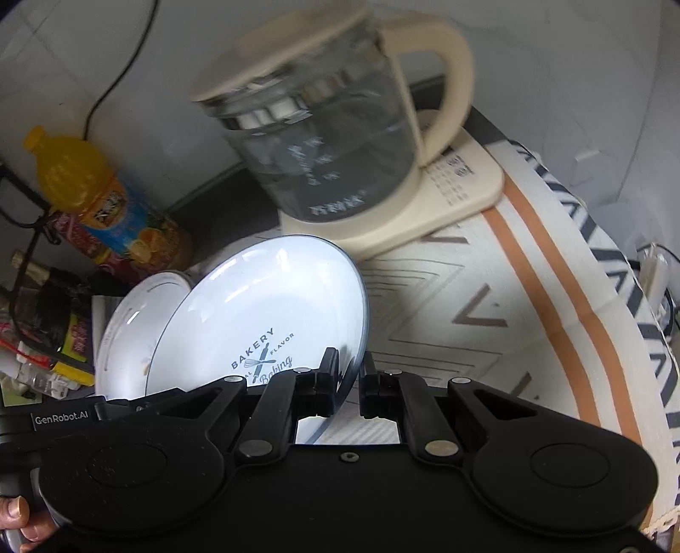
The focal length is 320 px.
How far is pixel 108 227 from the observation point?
0.281 meters

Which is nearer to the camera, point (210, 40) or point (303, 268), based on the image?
point (303, 268)

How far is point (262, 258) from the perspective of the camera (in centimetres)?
20.2

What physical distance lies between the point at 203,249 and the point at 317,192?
22.1 centimetres

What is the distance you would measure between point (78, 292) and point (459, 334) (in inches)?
19.63

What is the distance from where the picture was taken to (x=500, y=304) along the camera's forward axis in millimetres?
229

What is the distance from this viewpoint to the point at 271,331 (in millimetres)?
191

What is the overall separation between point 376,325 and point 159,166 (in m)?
0.337

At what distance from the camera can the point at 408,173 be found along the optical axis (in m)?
0.252

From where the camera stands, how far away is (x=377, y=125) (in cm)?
20.0

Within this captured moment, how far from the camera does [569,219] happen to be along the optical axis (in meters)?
0.235

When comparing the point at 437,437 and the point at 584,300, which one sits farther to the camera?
the point at 584,300

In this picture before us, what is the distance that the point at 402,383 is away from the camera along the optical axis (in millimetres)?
92

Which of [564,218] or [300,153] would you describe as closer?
[300,153]

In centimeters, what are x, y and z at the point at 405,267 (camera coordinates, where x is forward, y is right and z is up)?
(27.1, 4.9, 1.1)

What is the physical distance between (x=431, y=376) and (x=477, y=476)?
0.183 metres

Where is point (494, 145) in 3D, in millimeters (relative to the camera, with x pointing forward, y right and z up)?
(302, 162, 150)

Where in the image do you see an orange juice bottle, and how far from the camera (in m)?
(107,204), 0.267 m
